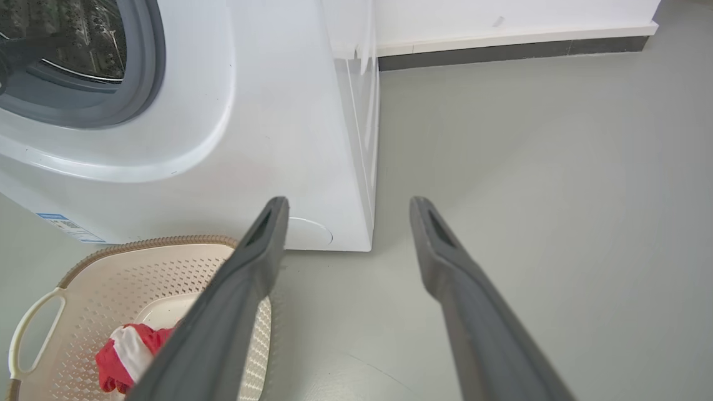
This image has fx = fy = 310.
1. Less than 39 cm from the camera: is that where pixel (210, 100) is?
Yes
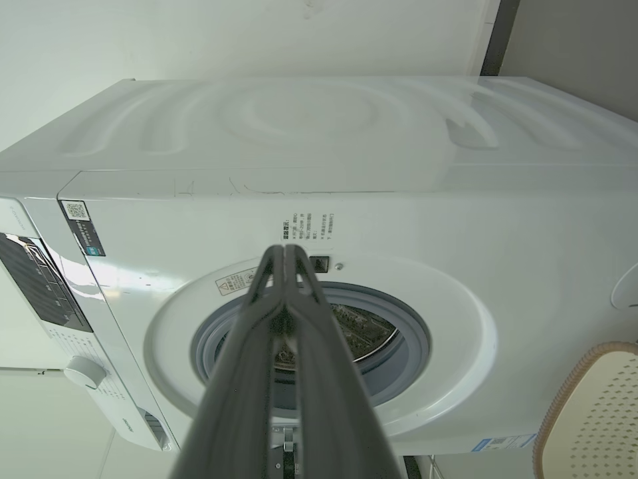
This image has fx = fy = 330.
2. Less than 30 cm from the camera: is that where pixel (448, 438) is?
No
